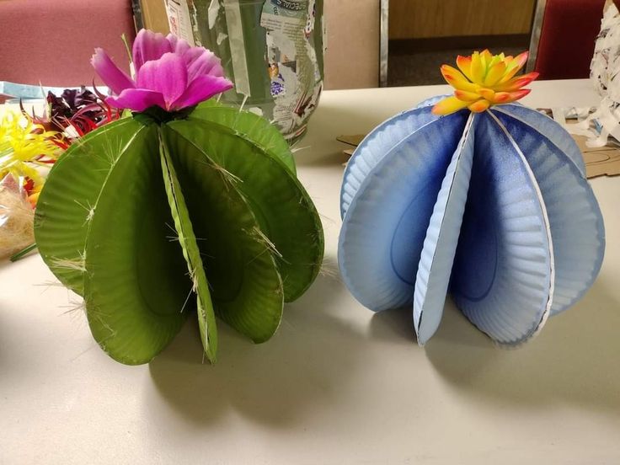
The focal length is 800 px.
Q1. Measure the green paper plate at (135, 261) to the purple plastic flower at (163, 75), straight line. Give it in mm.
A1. approximately 150 mm

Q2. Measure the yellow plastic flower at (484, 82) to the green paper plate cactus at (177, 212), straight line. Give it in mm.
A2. approximately 255 mm

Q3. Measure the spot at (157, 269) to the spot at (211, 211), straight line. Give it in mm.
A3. approximately 73 mm

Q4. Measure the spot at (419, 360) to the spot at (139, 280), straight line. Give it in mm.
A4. approximately 240 mm

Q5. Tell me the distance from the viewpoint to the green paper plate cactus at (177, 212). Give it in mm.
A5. approximately 596 mm

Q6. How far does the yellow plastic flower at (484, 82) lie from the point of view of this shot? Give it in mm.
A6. approximately 620 mm

